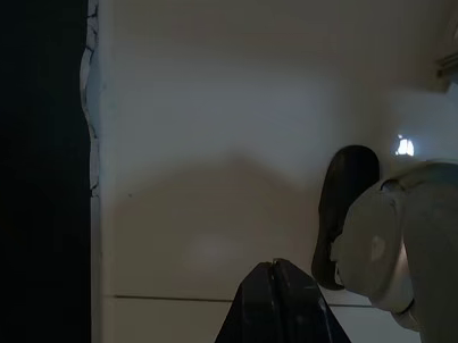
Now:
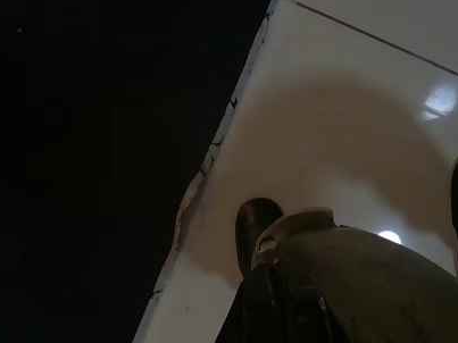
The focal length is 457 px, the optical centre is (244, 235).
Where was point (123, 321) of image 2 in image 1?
[76, 254]
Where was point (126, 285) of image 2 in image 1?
[67, 217]
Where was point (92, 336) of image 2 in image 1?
[53, 279]
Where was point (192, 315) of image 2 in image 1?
[144, 227]
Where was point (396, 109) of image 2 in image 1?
out of view
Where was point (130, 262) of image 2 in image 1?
[62, 194]
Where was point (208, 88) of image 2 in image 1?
out of view
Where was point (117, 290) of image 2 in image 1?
[60, 225]
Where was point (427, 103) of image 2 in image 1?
out of view
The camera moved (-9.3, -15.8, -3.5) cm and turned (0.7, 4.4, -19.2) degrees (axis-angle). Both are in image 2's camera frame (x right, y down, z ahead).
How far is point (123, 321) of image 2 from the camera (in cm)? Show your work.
Same point in image 1: (76, 254)
Lens distortion: small
Corrected for the turn = (76, 254) rotated by (-0.7, -4.4, 19.2) degrees = (38, 196)
Disparity in y = 196 - 321 = -125 px
Pixels from centre = 196 - 235 = -39 px
Depth = (focal length · move down - pixels from centre · move ahead) / disparity = (457 · (-15.8) - (-39) · (-3.5)) / (-125) = (-7220.6 - 136.5) / (-125) = -7357.1 / (-125) = 58.9 cm
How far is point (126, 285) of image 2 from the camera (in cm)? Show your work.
Same point in image 1: (67, 217)
Lens distortion: small
Corrected for the turn = (67, 217) rotated by (-0.7, -4.4, 19.2) degrees = (42, 157)
Disparity in y = 157 - 285 = -128 px
Pixels from centre = 157 - 235 = -78 px
Depth = (focal length · move down - pixels from centre · move ahead) / disparity = (457 · (-15.8) - (-78) · (-3.5)) / (-128) = (-7220.6 - 273) / (-128) = -7493.6 / (-128) = 58.5 cm
